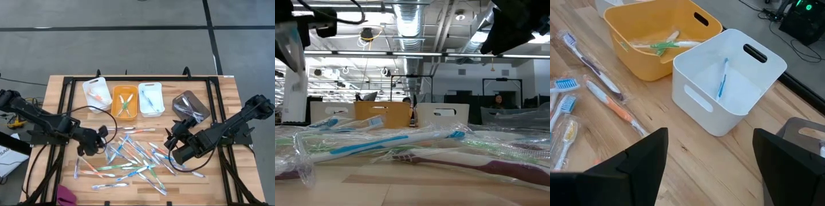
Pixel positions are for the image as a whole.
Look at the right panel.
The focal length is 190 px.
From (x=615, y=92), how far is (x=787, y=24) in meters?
2.83

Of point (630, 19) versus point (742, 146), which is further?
point (630, 19)

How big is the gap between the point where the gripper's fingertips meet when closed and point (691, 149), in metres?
0.19

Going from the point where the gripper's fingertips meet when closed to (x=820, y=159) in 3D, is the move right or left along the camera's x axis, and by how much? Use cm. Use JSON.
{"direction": "right", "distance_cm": 3.5}

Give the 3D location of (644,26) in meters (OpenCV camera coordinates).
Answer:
(-0.092, -0.166, 0.406)

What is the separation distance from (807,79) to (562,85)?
228.0 centimetres

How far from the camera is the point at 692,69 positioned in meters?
0.35

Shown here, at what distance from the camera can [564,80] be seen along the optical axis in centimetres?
27.8

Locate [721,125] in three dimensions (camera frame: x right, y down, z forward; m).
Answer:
(0.051, 0.034, 0.278)

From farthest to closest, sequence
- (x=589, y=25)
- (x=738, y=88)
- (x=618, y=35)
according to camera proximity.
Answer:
(x=589, y=25) → (x=738, y=88) → (x=618, y=35)

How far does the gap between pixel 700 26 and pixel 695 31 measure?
0.059 ft

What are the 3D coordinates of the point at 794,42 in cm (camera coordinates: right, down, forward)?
(143.2, -81.8, 243.6)

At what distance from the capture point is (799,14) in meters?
2.36

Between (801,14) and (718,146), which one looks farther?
(801,14)

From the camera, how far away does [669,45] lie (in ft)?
1.30

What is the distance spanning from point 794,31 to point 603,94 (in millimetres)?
2854

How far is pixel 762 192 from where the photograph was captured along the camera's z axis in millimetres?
272

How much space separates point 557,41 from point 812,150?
1.623ft

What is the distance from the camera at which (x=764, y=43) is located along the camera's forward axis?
7.406 feet

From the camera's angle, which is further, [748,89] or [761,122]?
[748,89]

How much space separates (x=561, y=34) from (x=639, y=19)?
15.9 centimetres

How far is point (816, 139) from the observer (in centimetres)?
28.3

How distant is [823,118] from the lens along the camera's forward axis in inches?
15.65

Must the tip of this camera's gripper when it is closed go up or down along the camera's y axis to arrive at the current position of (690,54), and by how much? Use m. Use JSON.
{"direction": "up", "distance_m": 0.101}

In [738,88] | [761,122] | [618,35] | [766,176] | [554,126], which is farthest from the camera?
[738,88]

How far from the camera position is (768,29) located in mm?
2485

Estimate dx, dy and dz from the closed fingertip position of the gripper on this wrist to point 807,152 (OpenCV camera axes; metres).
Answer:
(0.034, 0.001, -0.036)
